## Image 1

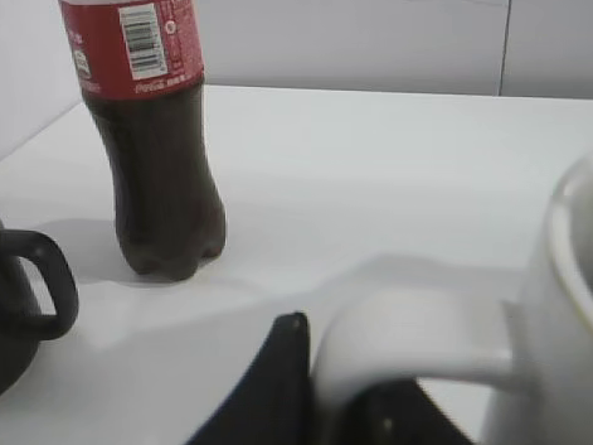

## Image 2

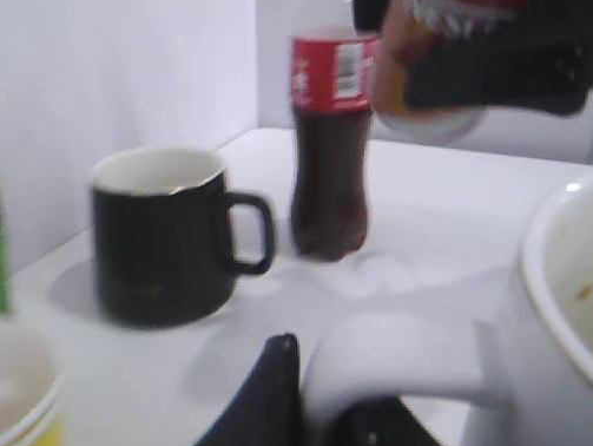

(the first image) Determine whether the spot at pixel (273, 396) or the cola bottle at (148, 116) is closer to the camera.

spot at pixel (273, 396)

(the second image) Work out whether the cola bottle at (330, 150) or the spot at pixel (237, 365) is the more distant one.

cola bottle at (330, 150)

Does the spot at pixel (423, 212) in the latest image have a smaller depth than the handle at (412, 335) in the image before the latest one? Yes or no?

No

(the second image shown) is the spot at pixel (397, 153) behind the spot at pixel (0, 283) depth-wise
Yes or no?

Yes

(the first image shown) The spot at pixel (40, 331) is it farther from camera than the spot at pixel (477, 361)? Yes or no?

Yes

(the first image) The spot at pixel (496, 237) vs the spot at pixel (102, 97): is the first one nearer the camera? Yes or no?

No

